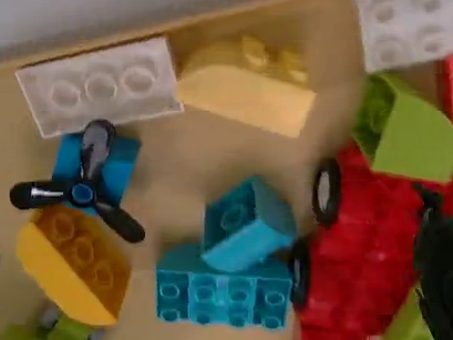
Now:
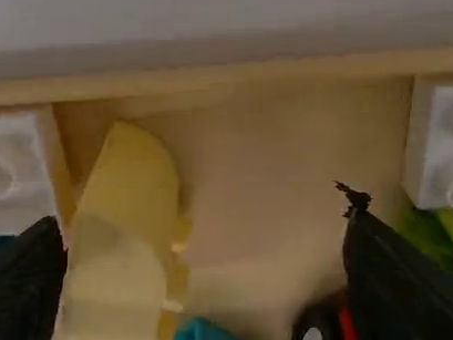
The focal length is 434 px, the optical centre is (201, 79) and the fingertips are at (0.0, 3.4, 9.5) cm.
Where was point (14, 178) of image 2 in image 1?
[154, 82]
